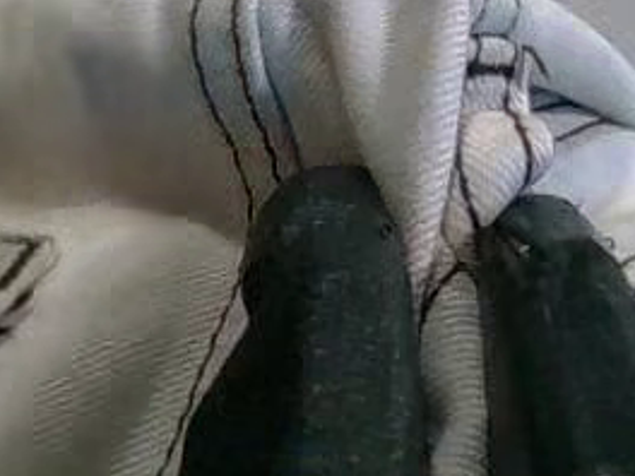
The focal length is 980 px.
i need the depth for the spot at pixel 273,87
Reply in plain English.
From the viewpoint of this photo, the spot at pixel 273,87 is 3.9 in away.

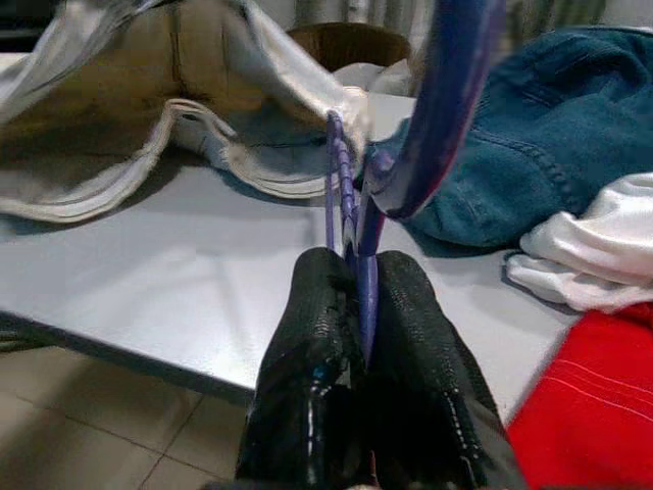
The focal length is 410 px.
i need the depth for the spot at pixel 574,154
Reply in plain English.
From the viewpoint of this photo, the spot at pixel 574,154 is 10.9 in away.

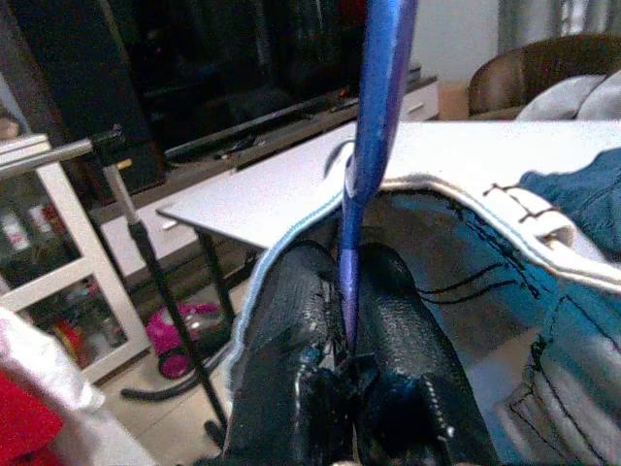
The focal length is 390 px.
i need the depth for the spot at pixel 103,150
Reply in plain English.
From the viewpoint of this photo, the spot at pixel 103,150 is 26.2 in away.

